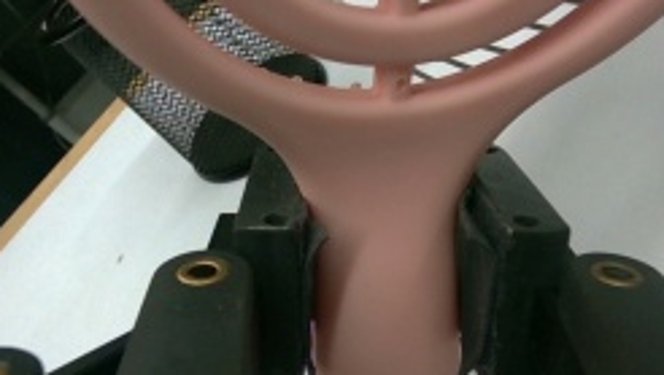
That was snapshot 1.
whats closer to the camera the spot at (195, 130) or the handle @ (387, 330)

the handle @ (387, 330)

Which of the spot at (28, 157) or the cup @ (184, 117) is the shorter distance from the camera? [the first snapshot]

the cup @ (184, 117)

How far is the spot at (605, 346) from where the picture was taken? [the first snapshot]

62mm

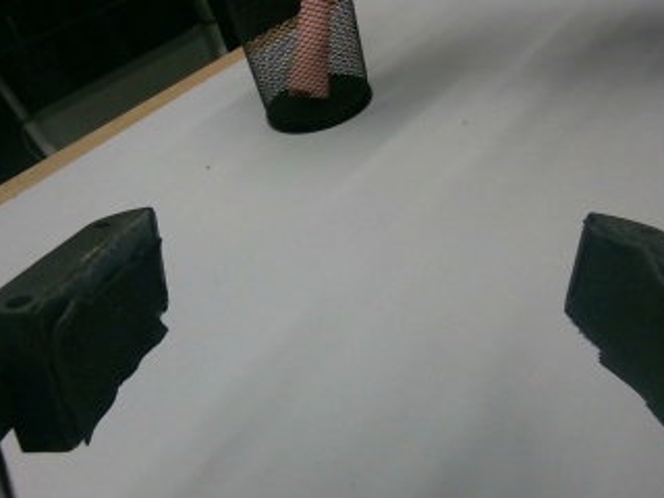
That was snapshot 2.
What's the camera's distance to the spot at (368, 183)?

262mm

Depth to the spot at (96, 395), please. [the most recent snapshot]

75mm

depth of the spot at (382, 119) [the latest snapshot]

313mm

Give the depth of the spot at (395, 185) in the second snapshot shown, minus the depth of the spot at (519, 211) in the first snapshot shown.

173mm

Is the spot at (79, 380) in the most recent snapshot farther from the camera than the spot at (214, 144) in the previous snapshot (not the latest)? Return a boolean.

false

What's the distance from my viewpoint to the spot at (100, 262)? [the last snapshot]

76mm

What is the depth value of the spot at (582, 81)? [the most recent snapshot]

289mm

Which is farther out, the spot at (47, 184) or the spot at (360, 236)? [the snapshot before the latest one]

the spot at (47, 184)

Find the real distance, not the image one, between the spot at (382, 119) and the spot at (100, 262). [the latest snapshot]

265mm

